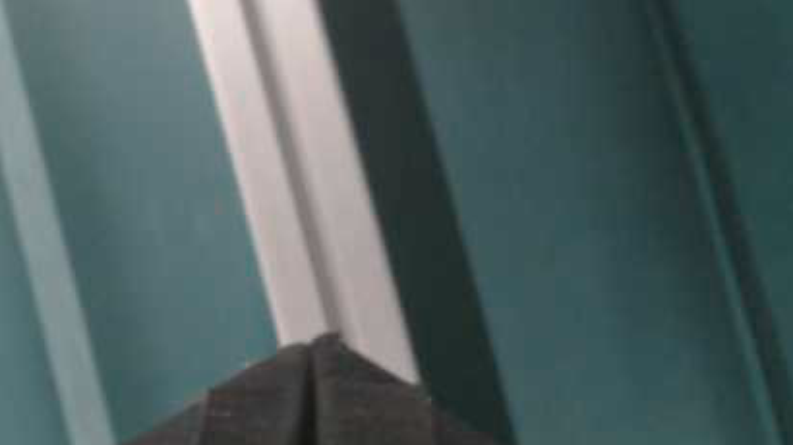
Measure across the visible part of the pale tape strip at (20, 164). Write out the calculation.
Real span ≈ 1.4 cm
Opposite edges: (0, 170), (45, 158)
Span in pixels = sqrt((45 - 0)^2 + (170 - 158)^2) = 47 px
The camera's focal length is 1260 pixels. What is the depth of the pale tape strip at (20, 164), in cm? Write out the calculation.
Depth = focal length * real span / span in pixels = 1260 * 1.4 / 47 = 37.5 cm
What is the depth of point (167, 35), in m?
0.361
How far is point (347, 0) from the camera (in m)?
0.357
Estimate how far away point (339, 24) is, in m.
0.357
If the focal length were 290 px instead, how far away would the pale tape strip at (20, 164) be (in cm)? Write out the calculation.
Depth = focal length * real span / span in pixels = 290 * 1.4 / 47 = 8.6 cm
